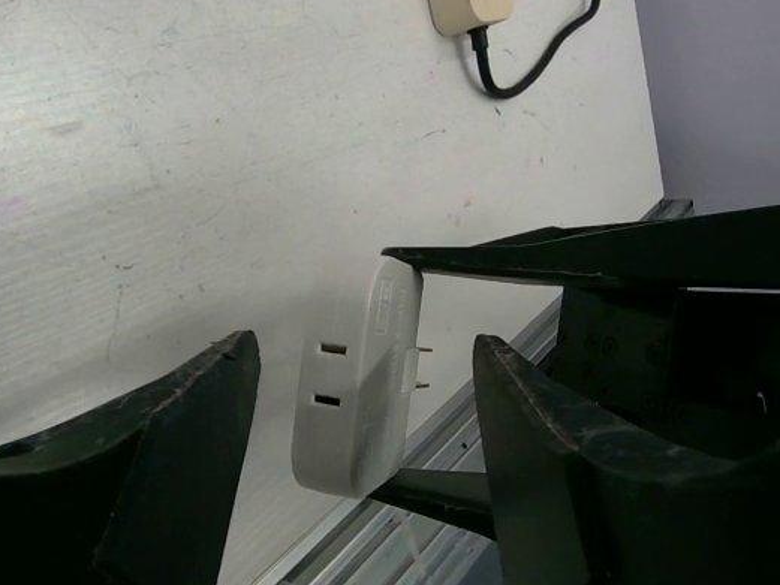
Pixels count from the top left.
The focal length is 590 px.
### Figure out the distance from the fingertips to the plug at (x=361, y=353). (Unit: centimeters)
0.3 centimeters

